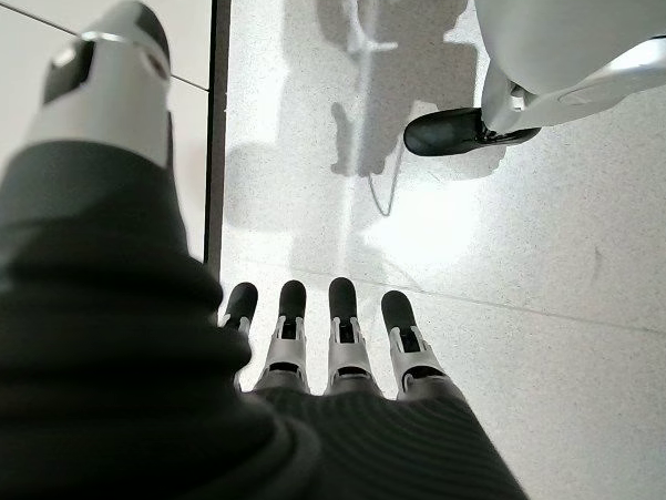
Query: By what amount is the pale speckled floor @ (572, 312) deeper than the surface at (204, 11), in cm? Roughly is fine. Leave out the unit.
Result: 9
Query: The surface at (259, 236) is how far from the camera, in cm? Roughly is fine. Leave out the unit.
Result: 64
Query: What's the z-distance of the surface at (295, 99) from the camera, in cm? Roughly is fine. Leave out the unit.
Result: 58
Query: Judging by depth only, is the surface at (447, 159) nearer to the viewer than the surface at (172, 97)?
Result: no
Query: Who's closer to the camera, the surface at (276, 246) or the surface at (49, 40)?
Result: surface at (49, 40)
Query: How long would a straight line from the surface at (276, 246) to the pale speckled floor @ (572, 312) be, in cm? Roughly is fine. Leave out the unit.
Result: 48
Query: Find the real distance, not the image one, between the surface at (204, 11) and the surface at (172, 97). Answer in cm. Roughly is fine. Leave out the unit.
Result: 15
